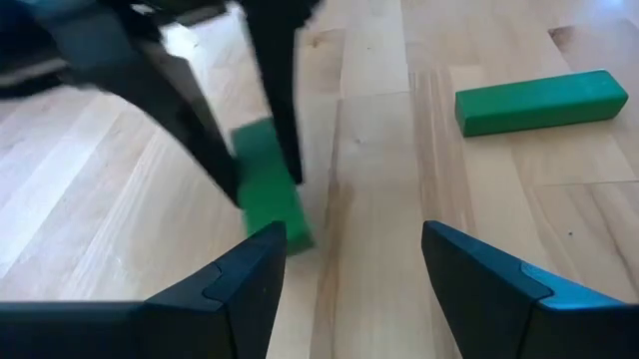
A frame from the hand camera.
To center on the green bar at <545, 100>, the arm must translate right.
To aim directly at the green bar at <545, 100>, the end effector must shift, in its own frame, up.
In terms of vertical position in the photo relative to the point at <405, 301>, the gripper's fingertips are further up.
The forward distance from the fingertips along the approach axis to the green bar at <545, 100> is 0.071 meters.
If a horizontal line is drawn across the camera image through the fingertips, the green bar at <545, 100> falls above it.
